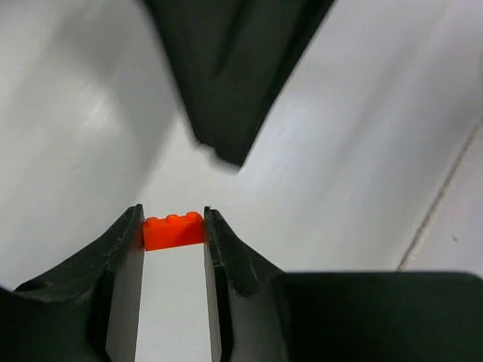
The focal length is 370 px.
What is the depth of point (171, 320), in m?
0.318
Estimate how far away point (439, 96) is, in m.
0.373
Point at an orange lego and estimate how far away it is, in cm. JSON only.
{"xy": [175, 230], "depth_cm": 14.0}
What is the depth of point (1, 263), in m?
0.278
